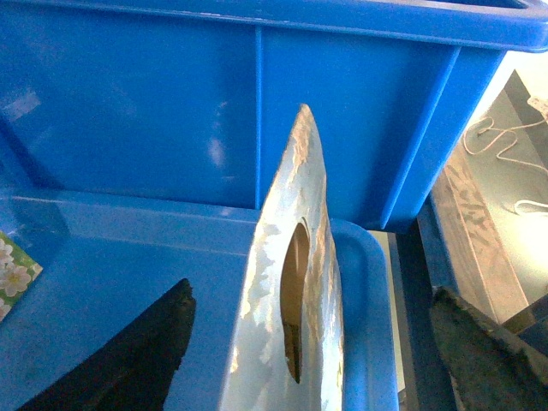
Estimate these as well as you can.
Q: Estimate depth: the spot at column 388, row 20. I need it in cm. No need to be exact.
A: about 16 cm
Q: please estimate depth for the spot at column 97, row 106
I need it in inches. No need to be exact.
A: about 9 in
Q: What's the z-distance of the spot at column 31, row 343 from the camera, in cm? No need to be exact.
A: about 22 cm
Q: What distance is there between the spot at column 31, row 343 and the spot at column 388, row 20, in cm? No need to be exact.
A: about 28 cm
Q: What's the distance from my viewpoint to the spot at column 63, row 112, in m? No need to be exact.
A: about 0.22 m
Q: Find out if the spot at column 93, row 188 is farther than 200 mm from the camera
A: yes
